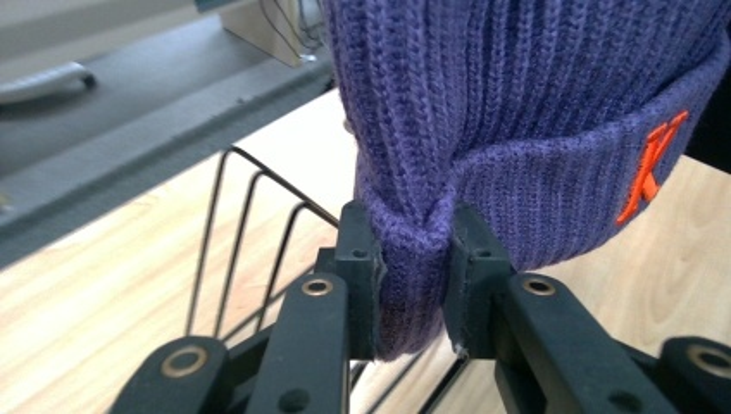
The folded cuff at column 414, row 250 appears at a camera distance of 8.1 cm.
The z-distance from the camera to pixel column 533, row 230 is 11.9 cm.
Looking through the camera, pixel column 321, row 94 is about 154.7 cm away.
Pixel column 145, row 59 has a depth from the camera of 166.6 cm.
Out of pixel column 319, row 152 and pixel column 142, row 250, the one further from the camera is pixel column 319, row 152.
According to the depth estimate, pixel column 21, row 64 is 99.2 cm from the camera.
